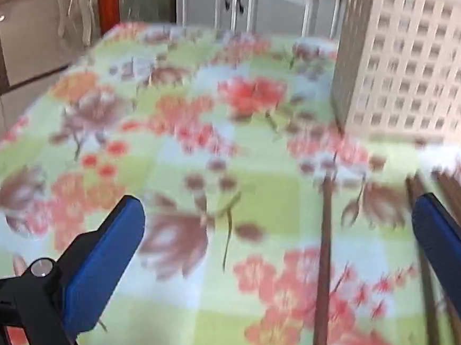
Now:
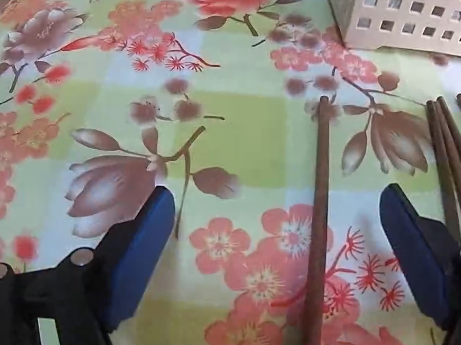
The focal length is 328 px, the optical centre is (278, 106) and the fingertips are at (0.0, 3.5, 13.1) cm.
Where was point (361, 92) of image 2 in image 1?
[355, 173]
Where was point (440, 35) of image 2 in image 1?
[419, 123]
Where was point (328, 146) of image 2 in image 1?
[330, 209]
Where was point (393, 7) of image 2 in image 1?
[380, 106]
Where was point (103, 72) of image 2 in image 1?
[157, 150]
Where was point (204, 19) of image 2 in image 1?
[234, 115]
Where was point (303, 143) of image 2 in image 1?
[313, 207]
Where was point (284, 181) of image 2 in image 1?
[299, 232]
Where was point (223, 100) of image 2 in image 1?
[253, 177]
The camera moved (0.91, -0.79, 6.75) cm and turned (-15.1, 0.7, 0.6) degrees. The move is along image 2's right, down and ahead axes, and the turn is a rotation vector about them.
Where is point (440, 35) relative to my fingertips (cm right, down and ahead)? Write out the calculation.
In image 1: (419, 123)
Lens distortion: too large to triangulate
Depth by eye: about 21.5 cm
Right of the camera: about 11.9 cm
Down from the camera: about -5.3 cm
Offset = (right, down, depth) - fingertips = (11.9, -5.3, 21.5) - (0.0, 3.5, 13.1) = (11.9, -8.8, 8.4) cm
Would the fingertips close on that exact spot? no
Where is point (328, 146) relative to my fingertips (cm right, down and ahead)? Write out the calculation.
In image 1: (330, 209)
Lens distortion: too large to triangulate
Depth by eye: about 16.8 cm
Right of the camera = (x - centre x) * depth / focal length = (328 - 278) * 16.8 / 328 = 2.6 cm
Down from the camera = (y - centre y) * depth / focal length = (146 - 106) * 16.8 / 328 = 2.0 cm
Offset = (right, down, depth) - fingertips = (2.6, 2.0, 16.8) - (0.0, 3.5, 13.1) = (2.6, -1.5, 3.7) cm
Would the fingertips close on that exact spot? no
